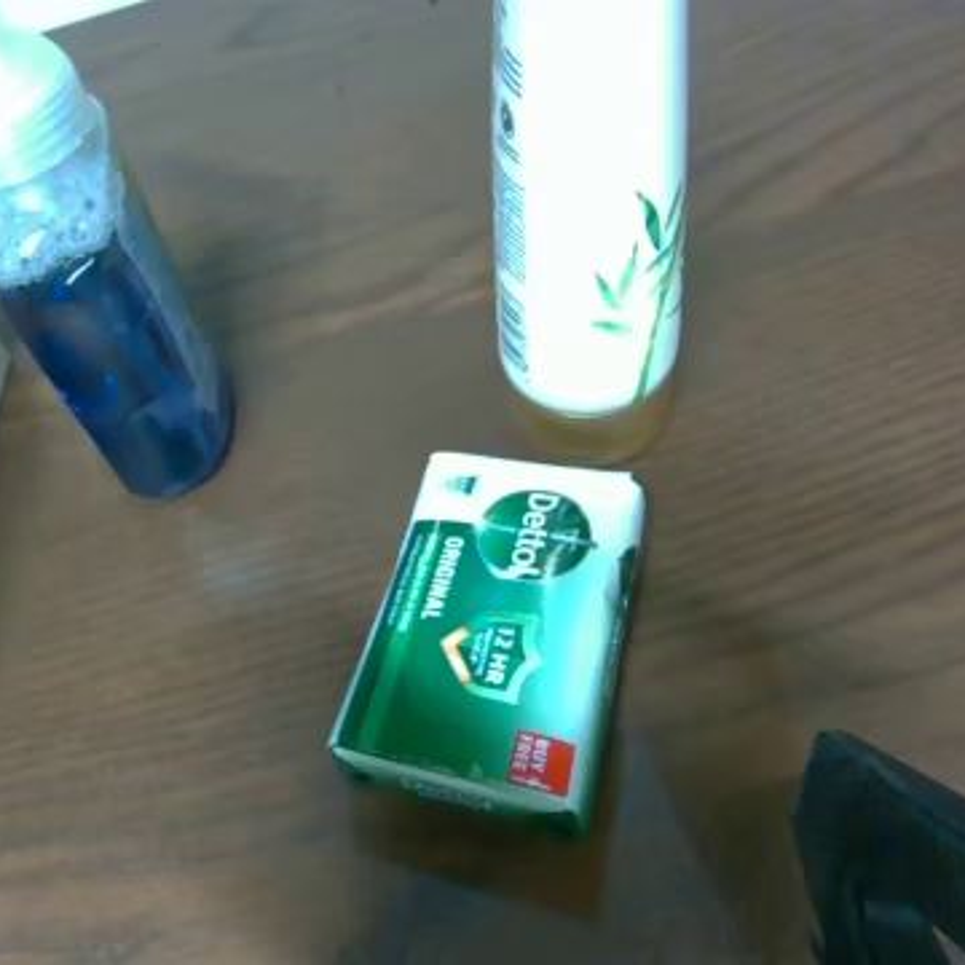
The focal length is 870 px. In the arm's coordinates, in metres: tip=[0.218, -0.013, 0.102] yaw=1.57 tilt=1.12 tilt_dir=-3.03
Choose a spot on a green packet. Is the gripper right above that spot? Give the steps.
Green packet: at (473, 711)
Where the gripper would land: below the picture
Offset right in the picture ≈ 0.003 m
Offset up in the picture ≈ 0.048 m
Picture right, in the arm's axes = (cos(yaw), sin(yaw)) = (cos(1.57), sin(1.57)) = (0.001, 1.000)
Picture up, in the arm's axes = (-sin(yaw), cos(yaw)) = (-1.000, 0.001)
Move = offset right * picture right + offset up * picture up = 0.003 * (0.001, 1.000) + 0.048 * (-1.000, 0.001) = (-0.048, 0.003) m
Target = tip + move = (0.218, -0.013) + (-0.048, 0.003) = (0.170, -0.010) m
Length of the move = sqrt((-0.048)^2 + 0.003^2) = 0.048 m
Lined up (within 0.02 m)? 0.048 >= 0.02, so no
